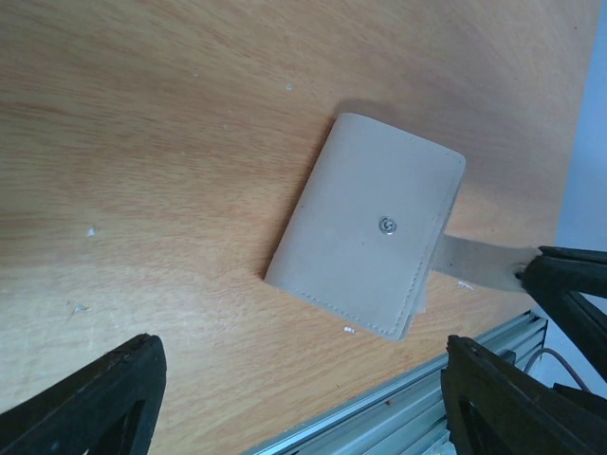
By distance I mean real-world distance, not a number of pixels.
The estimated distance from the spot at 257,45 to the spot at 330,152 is 0.06 m.
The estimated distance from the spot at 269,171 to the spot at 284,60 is 0.06 m.
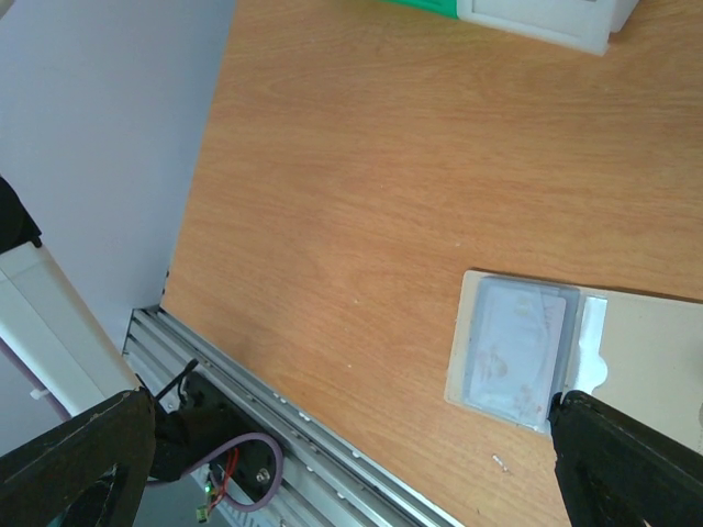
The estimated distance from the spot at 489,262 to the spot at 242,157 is 0.37 m.
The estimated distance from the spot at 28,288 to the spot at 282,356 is 0.24 m.
